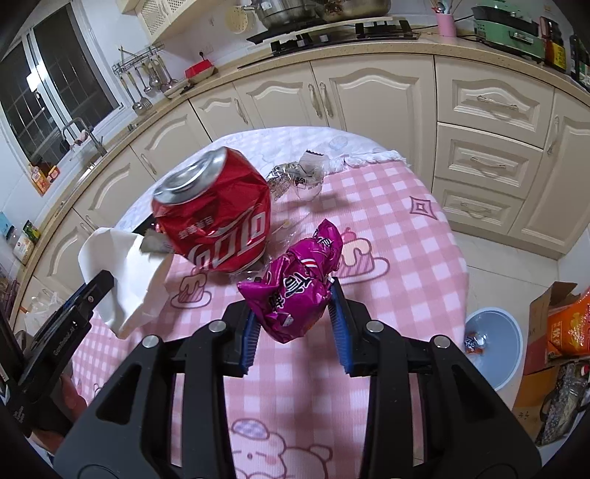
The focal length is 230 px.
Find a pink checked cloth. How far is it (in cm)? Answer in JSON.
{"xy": [295, 415], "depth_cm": 10.8}
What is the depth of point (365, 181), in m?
0.22
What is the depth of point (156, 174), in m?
1.04
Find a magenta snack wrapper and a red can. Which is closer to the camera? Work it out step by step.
Magenta snack wrapper: pixel (291, 296), depth ≈ 9.6 cm
Red can: pixel (212, 208), depth ≈ 15.3 cm
Depths: 9.6 < 15.3
Closer to the camera: magenta snack wrapper
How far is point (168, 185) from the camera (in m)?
0.16
